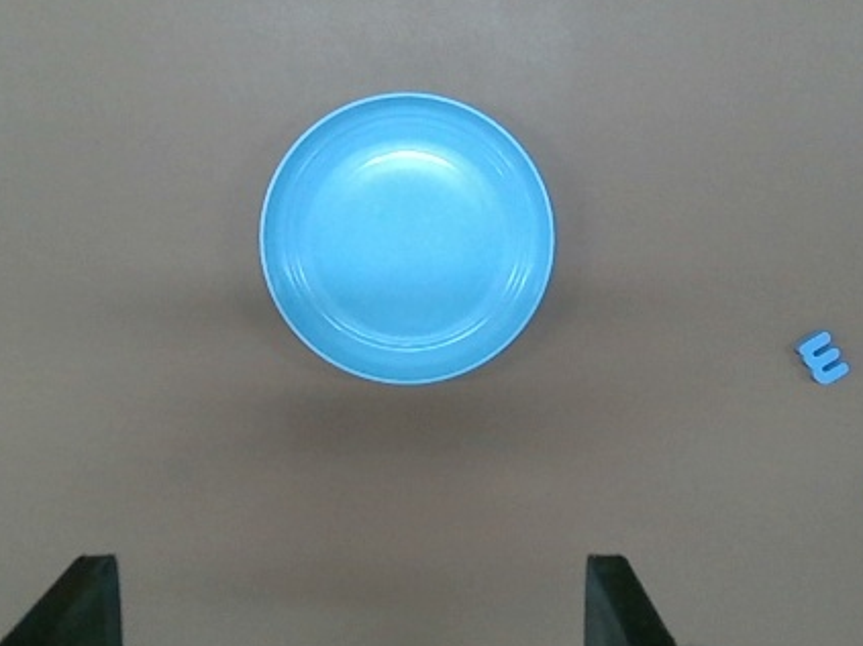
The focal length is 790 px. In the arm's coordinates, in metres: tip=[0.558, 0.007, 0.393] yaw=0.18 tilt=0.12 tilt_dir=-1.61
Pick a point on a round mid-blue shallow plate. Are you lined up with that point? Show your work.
Round mid-blue shallow plate: at (409, 235)
Where the gripper would land: (403, 247)
Offset right in the image ~ 0.004 m
Offset up in the image ~ 0.008 m
Image right, in the arm's axes = (cos(yaw), sin(yaw)) = (cos(0.18), sin(0.18)) = (0.984, 0.179)
Image up, in the arm's axes = (-sin(yaw), cos(yaw)) = (-0.179, 0.984)
Move = offset right * image right + offset up * image up = 0.004 * (0.984, 0.179) + 0.008 * (-0.179, 0.984) = (0.003, 0.009) m
Goal = tip + move = (0.558, 0.007) + (0.003, 0.009) = (0.561, 0.016) m
Distance to move = sqrt(0.003**2 + 0.009**2) = 0.009 m
Lined up (within 0.02 m)? 0.009 < 0.02, so yes
